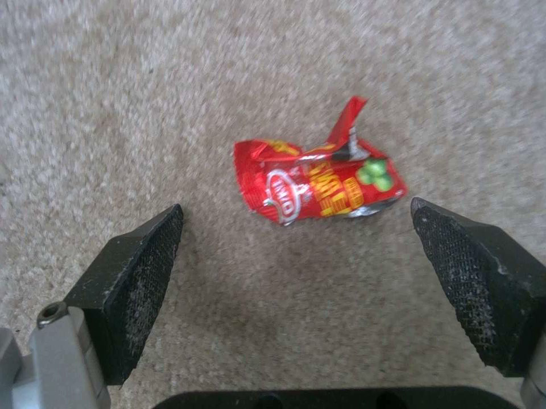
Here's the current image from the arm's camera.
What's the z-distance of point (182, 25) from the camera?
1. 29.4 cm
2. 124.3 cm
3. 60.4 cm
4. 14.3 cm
4

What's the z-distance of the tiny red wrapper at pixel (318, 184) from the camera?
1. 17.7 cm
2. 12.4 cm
2

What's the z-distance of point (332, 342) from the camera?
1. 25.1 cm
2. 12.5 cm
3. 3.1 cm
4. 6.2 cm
2

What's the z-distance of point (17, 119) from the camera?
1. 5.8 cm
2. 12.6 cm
2

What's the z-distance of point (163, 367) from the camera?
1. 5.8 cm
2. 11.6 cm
2

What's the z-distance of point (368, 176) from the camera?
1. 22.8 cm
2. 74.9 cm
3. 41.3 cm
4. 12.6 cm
4

